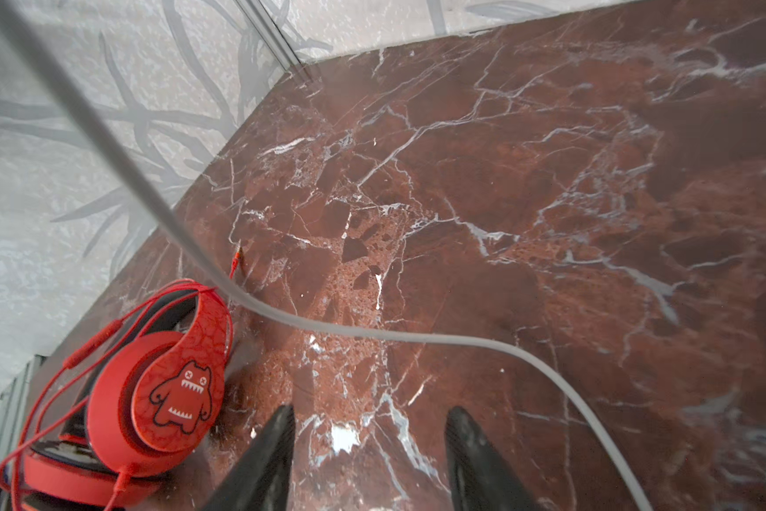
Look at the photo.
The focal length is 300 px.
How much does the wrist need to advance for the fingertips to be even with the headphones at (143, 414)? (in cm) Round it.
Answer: 6 centimeters more.
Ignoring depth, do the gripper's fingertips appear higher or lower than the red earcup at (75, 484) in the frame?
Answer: The gripper's fingertips are higher in the frame.
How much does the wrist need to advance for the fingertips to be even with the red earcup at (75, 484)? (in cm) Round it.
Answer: 4 centimeters more.
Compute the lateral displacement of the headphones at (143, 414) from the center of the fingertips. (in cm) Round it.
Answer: I'd say 13 centimeters to the left.
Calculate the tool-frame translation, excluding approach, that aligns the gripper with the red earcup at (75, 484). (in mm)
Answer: You'd move 174 millimeters to the left and 113 millimeters down.
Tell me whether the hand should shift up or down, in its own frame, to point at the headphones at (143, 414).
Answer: It's down in the gripper's frame.
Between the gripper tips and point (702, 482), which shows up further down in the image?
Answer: Point (702, 482) is further down in the image.
